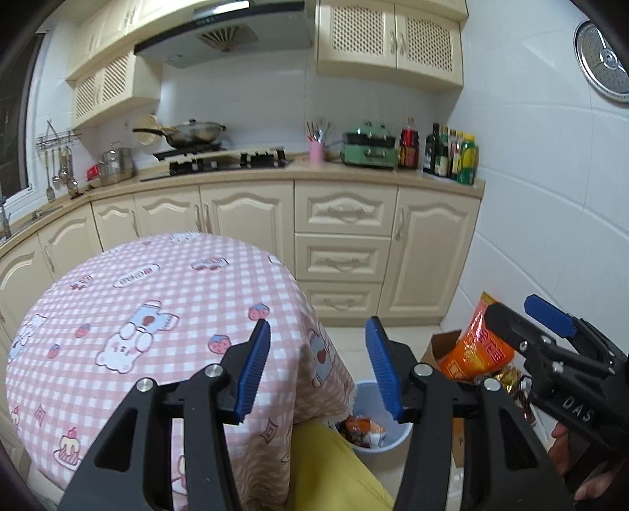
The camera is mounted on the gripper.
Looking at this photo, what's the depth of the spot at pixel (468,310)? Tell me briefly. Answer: Maybe 97 cm.
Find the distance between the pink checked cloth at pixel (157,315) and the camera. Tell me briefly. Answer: The camera is 27 cm from the pink checked cloth at pixel (157,315).
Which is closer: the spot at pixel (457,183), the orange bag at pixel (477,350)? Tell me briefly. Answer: The orange bag at pixel (477,350) sits closer.
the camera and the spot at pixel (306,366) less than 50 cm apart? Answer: yep
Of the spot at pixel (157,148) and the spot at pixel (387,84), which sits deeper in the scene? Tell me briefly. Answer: Looks like the spot at pixel (157,148).
